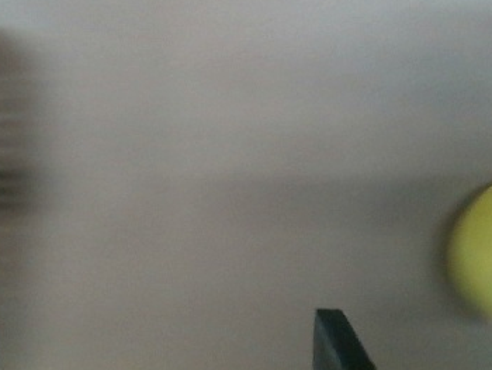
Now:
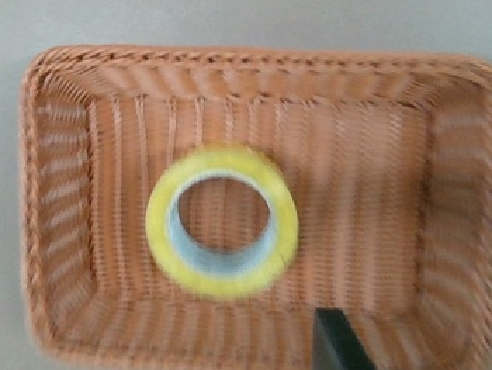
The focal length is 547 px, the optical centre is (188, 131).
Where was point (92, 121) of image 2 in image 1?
out of view
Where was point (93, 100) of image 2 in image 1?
out of view
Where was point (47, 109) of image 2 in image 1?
out of view
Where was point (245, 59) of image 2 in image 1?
out of view
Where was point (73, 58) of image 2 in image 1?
out of view
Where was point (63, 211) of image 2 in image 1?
out of view
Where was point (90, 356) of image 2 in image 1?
out of view
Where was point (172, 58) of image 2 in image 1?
out of view
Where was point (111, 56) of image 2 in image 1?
out of view
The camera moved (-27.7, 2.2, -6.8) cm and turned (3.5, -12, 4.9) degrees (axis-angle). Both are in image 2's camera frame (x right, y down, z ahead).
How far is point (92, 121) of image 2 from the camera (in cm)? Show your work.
Same point in image 1: out of view, so can't triangulate
Depth ≈ 45.4 cm
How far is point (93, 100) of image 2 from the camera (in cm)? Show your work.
Same point in image 1: out of view, so can't triangulate
Depth ≈ 45.0 cm
